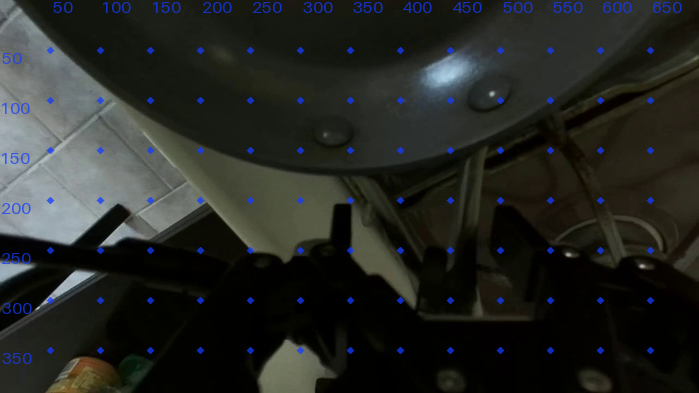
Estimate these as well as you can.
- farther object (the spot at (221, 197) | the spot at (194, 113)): The spot at (221, 197)
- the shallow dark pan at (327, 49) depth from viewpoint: 15.1 centimetres
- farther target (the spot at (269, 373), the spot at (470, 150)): The spot at (269, 373)
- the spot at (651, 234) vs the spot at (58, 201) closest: The spot at (651, 234)
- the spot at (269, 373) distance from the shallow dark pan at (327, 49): 53.3 centimetres
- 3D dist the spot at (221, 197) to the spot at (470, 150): 14.7 centimetres
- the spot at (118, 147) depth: 121.6 centimetres
